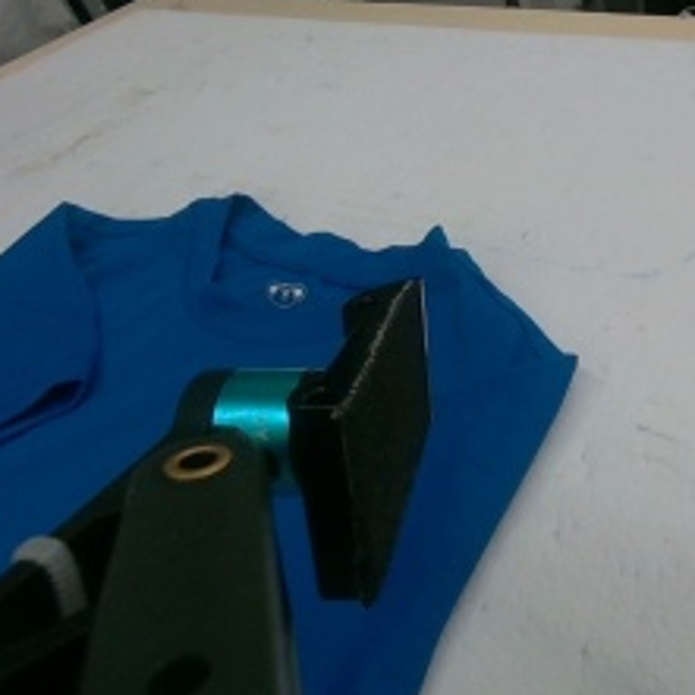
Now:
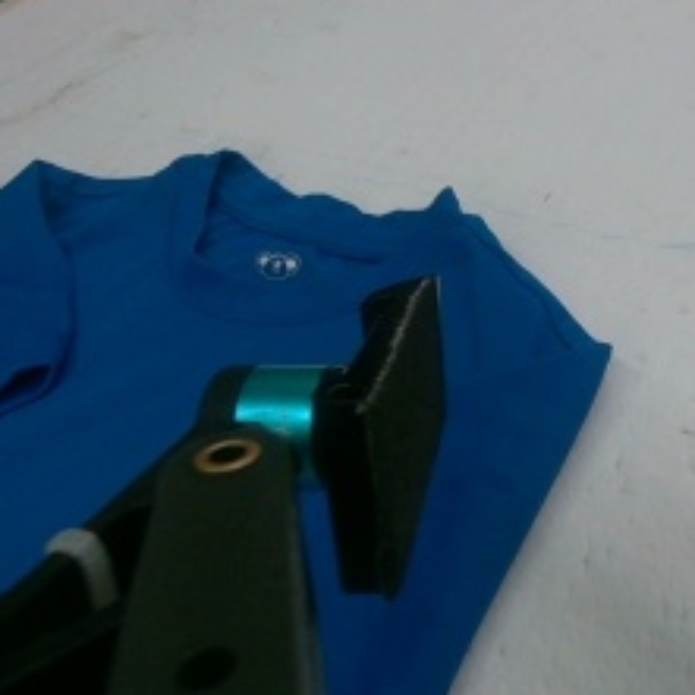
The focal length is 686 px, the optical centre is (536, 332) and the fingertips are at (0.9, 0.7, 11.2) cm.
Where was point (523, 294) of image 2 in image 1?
[503, 315]
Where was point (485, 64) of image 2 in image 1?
[471, 119]
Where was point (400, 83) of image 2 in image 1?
[394, 135]
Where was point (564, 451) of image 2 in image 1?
[537, 444]
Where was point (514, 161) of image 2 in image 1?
[495, 204]
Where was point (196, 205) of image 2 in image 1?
[210, 243]
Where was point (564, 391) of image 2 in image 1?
[537, 395]
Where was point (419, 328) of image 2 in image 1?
[400, 330]
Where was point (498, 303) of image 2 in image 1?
[481, 323]
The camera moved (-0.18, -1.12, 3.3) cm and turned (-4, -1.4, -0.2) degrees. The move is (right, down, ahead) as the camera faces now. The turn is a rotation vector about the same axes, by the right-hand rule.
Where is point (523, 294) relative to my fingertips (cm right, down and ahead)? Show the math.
In image 1: (503, 315)
Lens distortion: small
With the camera's turn undone = (503, 315) rotated by (4, 1.4, 0.2) degrees = (520, 267)
Disparity in y = 267 − 294 = -27 px
Pixels from centre = 267 − 332 = -65 px
Depth = (focal length × move down − pixels from centre × move ahead) ÷ disparity = (686 × (-1.12) − (-65) × 3.3) ÷ (-27) = (-768.32 − (-214.5)) ÷ (-27) = -553.82 ÷ (-27) = 20.5 cm
Right of the camera = (x − centre x) × depth ÷ focal length = (523 − 536) × 20.5 ÷ 686 = -0.4 cm
Down from the camera = (y − centre y) × depth ÷ focal length = (294 − 332) × 20.5 ÷ 686 = -1.1 cm
From the fingertips = (right, down, depth) − fingertips = (-0.4, -1.1, 20.5) − (0.9, 0.7, 11.2) = (-1.3, -1.8, 9.3) cm
Between the fingers? no
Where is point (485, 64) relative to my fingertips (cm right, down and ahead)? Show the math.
In image 1: (471, 119)
Lens distortion: small
With the camera's turn undone = (471, 119) rotated by (4, 1.4, 0.2) degrees = (487, 66)
Disparity in x = 487 − 485 = 2 px, too small to triangulate
Depth by eye ≈ 33.1 cm
Right of the camera = (x − centre x) × depth ÷ focal length = (485 − 536) × 33.1 ÷ 686 = -2.5 cm
Down from the camera = (y − centre y) × depth ÷ focal length = (64 − 332) × 33.1 ÷ 686 = -12.9 cm
From the fingertips = (right, down, depth) − fingertips = (-2.5, -12.9, 33.1) − (0.9, 0.7, 11.2) = (-3.4, -13.6, 21.9) cm
Between the fingers? no
